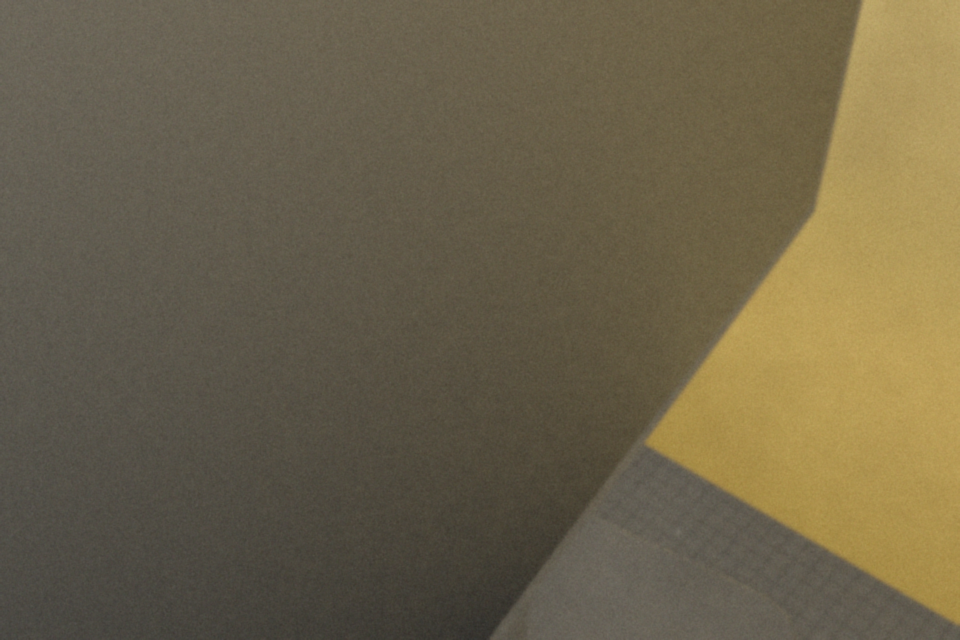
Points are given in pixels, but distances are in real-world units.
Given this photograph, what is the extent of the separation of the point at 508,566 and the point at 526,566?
0.020 meters

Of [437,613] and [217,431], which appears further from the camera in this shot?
[437,613]

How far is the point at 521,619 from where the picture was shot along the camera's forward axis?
589mm

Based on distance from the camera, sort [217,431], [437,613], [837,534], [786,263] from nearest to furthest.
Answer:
[217,431], [437,613], [786,263], [837,534]

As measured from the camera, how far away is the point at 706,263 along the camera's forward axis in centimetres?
59.4

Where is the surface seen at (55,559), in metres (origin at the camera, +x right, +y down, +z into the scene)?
(-0.075, 0.042, 0.276)

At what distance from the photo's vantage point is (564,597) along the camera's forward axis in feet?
2.091

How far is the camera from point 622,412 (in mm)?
568

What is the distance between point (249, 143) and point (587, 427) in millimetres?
275

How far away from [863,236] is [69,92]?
22.20 inches

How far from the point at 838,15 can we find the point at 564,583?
0.257m

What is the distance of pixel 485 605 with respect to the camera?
20.04 inches

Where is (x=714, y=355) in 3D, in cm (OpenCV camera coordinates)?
(12.7, 1.9, 84.7)

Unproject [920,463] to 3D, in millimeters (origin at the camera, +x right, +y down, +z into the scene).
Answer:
(223, 73, 790)

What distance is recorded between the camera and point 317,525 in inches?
14.54

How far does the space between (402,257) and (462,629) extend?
18.1 centimetres

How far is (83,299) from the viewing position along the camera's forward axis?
10.04 inches

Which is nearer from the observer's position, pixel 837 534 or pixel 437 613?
pixel 437 613

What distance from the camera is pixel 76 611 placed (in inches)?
11.37

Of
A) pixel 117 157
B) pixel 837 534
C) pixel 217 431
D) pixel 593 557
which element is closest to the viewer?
pixel 117 157

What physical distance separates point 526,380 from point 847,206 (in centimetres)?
32.8

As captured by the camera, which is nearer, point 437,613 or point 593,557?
point 437,613

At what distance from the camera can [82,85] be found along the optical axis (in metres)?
0.235
